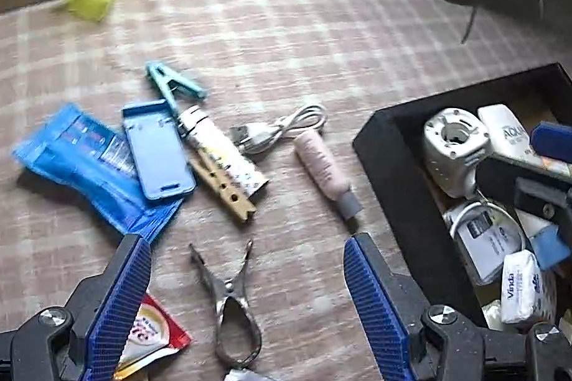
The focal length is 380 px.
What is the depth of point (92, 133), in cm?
27.0
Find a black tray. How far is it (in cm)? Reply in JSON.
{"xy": [383, 146], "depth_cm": 26.5}
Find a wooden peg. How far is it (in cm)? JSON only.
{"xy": [221, 187], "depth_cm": 26.2}
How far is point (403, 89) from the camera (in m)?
0.342
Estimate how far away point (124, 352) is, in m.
0.187
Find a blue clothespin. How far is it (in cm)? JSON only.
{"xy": [173, 83], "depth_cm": 29.6}
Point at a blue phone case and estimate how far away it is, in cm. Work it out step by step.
Pixel: (155, 155)
Edges: (132, 157), (182, 142)
Span in the image = √((182 - 132)² + (157 - 142)²) = 52 px
True span ≈ 3.7 cm
Depth = focal length × true span / span in the image = 380 × 3.7 / 52 = 27.0 cm
